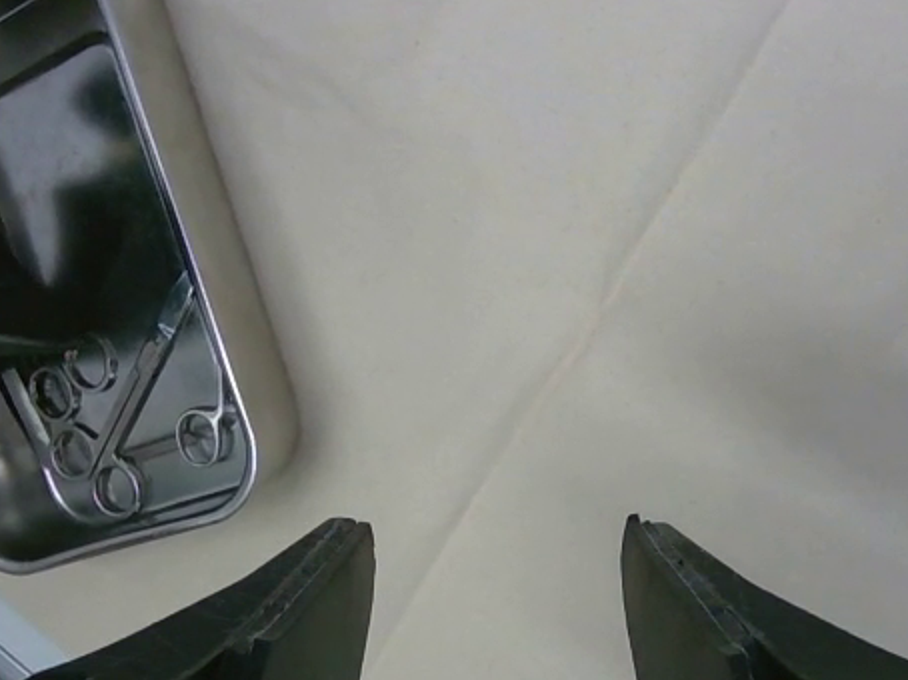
**How far left or right of the fingertips is the tray at pixel <247, 361>?
(1) 9.1 cm right
(2) 9.1 cm left**
(2) 9.1 cm left

**Is the cloth at pixel <703, 251> left or right of the gripper, and by how much?
(1) 7.2 cm right
(2) 7.2 cm left**
(1) 7.2 cm right

**Estimate the camera's range to the cloth at pixel <703, 251>.
(1) 107.4 cm
(2) 13.1 cm
(3) 53.3 cm
(4) 26.5 cm**
(4) 26.5 cm

**What's the approach-axis offset to the tray at pixel <247, 361> from the fingertips?
(1) 12.7 cm
(2) 6.5 cm**
(1) 12.7 cm

